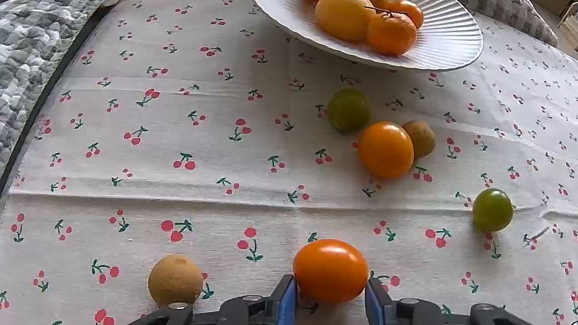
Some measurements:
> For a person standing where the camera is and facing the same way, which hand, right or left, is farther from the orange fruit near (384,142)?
left
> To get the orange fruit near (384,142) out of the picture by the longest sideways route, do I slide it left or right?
left
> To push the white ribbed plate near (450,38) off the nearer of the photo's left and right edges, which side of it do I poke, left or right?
left
